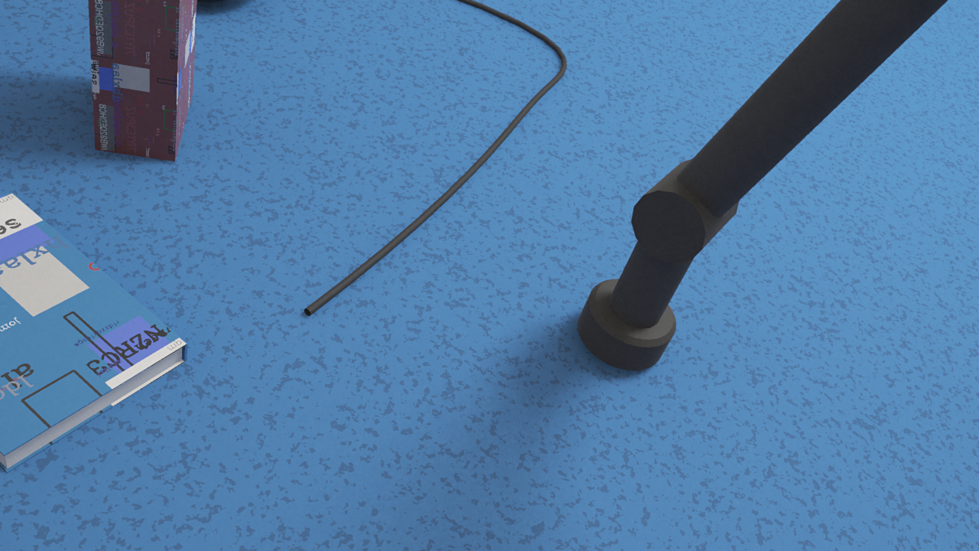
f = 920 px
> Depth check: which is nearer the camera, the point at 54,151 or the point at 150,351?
point at 150,351
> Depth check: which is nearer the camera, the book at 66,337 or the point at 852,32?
point at 852,32
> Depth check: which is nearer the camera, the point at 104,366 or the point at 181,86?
point at 104,366
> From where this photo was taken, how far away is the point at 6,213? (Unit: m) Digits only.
0.629
